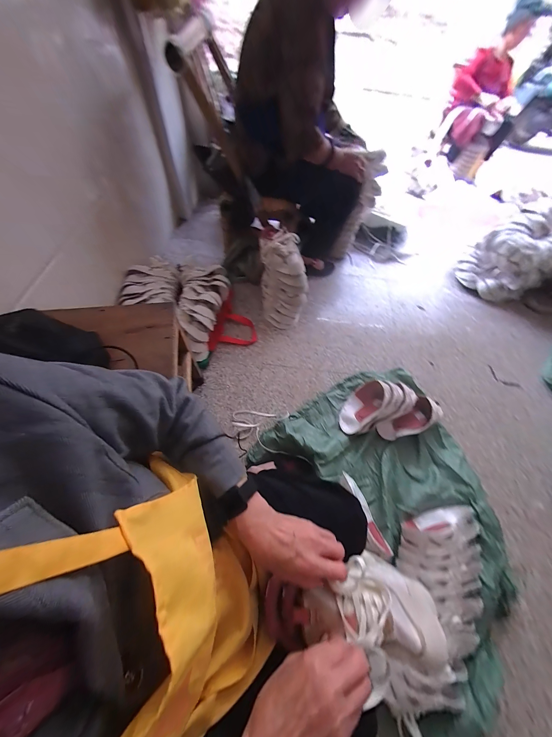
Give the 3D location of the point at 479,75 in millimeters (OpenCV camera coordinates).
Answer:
(1093, -1569, 1314)

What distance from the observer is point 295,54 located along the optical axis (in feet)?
1.929

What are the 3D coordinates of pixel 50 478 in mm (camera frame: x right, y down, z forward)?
(-159, 77, 172)

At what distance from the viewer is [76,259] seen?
0.674 m

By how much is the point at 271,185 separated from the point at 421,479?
1.077 meters

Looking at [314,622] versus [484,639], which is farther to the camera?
[484,639]

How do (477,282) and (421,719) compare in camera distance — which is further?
(477,282)

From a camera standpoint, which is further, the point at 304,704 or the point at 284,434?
the point at 284,434

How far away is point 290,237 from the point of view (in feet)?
2.759

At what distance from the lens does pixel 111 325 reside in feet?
1.686

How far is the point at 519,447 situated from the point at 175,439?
3.487ft

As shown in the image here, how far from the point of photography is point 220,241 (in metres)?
1.132

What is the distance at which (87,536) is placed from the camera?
17.2 centimetres

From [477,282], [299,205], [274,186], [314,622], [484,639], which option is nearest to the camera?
[314,622]

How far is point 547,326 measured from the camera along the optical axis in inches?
40.22

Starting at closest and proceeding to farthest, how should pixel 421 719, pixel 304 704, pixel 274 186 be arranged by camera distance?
pixel 304 704 → pixel 421 719 → pixel 274 186

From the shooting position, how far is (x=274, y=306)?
3.244ft

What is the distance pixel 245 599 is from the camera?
322 millimetres

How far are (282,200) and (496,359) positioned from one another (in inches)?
41.86

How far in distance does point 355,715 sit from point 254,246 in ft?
3.859

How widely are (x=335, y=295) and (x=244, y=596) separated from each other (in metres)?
1.071

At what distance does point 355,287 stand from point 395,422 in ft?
2.140

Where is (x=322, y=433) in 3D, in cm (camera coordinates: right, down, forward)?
(15.9, 22.1, 83.3)
